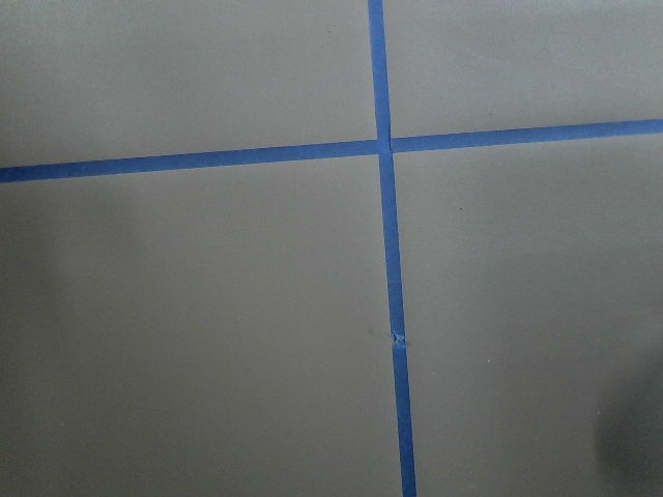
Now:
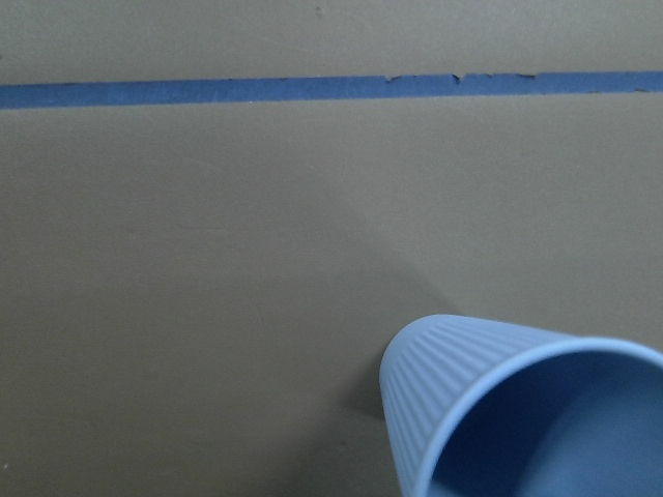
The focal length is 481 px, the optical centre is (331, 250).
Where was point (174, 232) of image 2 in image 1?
[590, 217]
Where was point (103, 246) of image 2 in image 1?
[548, 227]
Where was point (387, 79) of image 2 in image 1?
out of view
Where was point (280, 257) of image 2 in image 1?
[654, 231]
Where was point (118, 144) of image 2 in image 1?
[558, 164]
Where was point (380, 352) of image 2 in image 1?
out of view
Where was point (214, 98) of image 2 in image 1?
[616, 134]
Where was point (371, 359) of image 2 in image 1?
out of view
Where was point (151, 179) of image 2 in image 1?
[577, 185]
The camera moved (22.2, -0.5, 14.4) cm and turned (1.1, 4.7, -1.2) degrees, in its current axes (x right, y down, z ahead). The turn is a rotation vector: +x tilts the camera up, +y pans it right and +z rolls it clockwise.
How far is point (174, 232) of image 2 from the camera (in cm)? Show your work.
In image 1: (590, 217)
Lens distortion: small
With the camera's turn undone = (590, 217) rotated by (-1.1, -4.7, 1.2) degrees = (541, 232)
Parallax in x = 541 - 174 = 367 px
Pixels from centre = 541 - 331 = 210 px
Depth = (focal length * move right - pixels from centre * move ahead) / parallax = (481 * 22.2 - 210 * 14.4) / 367 = (10678.2 - 3024) / 367 = 7654.2 / 367 = 20.9 cm
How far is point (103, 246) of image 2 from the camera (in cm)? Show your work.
In image 1: (548, 227)
Lens distortion: small
With the camera's turn undone = (548, 227) rotated by (-1.1, -4.7, 1.2) degrees = (502, 241)
Parallax in x = 502 - 103 = 399 px
Pixels from centre = 502 - 331 = 171 px
Depth = (focal length * move right - pixels from centre * move ahead) / parallax = (481 * 22.2 - 171 * 14.4) / 399 = (10678.2 - 2462.4) / 399 = 8215.8 / 399 = 20.6 cm
